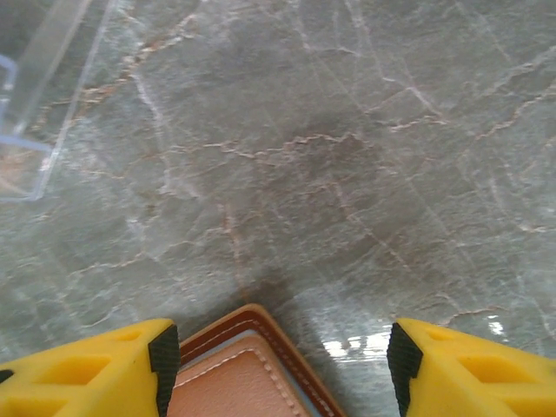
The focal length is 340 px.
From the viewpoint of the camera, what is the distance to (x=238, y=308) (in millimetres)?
118

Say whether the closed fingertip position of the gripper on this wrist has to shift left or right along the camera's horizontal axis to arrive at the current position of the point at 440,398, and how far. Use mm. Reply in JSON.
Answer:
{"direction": "right", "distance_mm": 30}

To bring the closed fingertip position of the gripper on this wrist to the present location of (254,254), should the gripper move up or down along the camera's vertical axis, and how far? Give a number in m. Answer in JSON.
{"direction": "up", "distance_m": 0.019}

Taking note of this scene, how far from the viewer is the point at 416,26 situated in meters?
0.096

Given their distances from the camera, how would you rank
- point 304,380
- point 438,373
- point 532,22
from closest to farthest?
point 438,373
point 532,22
point 304,380

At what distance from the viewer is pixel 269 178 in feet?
0.357

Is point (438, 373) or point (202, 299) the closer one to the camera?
point (438, 373)

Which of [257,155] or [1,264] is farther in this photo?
[1,264]

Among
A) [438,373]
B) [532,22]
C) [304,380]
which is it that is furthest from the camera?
[304,380]

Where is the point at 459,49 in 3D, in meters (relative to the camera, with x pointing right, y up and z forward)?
(0.050, 0.044, 0.095)

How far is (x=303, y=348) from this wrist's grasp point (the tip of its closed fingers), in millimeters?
29

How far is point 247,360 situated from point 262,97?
80 millimetres

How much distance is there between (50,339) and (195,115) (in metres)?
0.105

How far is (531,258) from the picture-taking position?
10.2 cm

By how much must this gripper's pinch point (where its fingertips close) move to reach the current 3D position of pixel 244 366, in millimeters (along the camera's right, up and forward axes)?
(-11, -13, 8)

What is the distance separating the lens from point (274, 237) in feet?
0.367

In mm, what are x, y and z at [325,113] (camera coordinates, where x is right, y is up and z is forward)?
(13, 28, 103)

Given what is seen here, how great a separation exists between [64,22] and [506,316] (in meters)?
0.170

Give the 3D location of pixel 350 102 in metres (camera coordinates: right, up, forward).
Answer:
(0.021, 0.031, 0.101)

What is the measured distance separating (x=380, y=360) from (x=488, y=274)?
4.5 centimetres

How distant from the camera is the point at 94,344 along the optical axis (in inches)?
2.92

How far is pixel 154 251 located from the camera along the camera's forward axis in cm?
11.9

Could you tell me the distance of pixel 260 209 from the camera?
0.364 feet

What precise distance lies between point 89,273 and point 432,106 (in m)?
0.129

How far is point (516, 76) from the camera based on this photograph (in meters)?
0.094

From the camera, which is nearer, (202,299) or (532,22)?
(532,22)
